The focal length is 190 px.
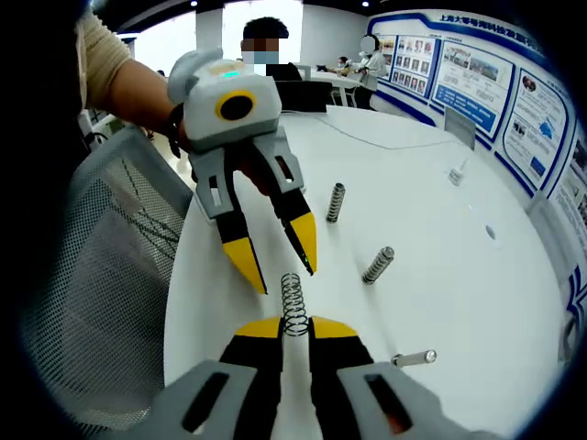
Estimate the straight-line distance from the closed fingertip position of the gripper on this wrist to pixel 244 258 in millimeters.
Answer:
59

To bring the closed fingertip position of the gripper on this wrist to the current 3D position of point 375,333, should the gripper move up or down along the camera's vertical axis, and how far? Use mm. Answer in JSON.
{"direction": "down", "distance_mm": 48}

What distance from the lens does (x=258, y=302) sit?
184 mm

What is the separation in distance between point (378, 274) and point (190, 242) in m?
0.23

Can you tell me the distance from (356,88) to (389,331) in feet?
8.22

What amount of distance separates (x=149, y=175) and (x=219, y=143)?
17.4 cm

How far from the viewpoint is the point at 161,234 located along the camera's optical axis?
241mm

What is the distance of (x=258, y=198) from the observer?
0.928ft

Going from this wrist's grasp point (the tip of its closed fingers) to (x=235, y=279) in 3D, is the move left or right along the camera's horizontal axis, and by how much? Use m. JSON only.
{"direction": "left", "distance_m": 0.071}

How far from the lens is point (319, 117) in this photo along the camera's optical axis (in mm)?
548

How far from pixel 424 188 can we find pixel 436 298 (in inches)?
9.55

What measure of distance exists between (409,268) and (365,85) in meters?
2.42

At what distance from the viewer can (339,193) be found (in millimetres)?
220

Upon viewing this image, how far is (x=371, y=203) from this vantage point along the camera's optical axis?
0.951 ft

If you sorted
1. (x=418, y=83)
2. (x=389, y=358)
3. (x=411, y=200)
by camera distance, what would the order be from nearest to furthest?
(x=389, y=358)
(x=411, y=200)
(x=418, y=83)

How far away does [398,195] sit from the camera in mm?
309

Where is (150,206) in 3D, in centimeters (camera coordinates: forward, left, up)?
(22.5, 21.5, 2.9)

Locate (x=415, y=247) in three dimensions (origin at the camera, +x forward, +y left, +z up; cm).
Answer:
(23.7, -16.7, -3.0)

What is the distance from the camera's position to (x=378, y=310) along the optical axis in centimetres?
18.2

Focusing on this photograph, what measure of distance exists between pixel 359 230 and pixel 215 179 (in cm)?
19.2

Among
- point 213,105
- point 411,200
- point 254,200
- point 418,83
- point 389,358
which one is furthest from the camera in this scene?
point 418,83

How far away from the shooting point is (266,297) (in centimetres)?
18.7

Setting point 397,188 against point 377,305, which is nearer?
point 377,305

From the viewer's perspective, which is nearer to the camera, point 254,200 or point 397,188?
point 254,200

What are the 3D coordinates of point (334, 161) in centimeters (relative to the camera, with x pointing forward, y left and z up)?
(36.4, -7.4, 12.9)

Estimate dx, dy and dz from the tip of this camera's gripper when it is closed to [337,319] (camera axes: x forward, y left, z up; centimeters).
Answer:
(5.0, -3.7, -3.1)

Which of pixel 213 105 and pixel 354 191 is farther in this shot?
pixel 354 191
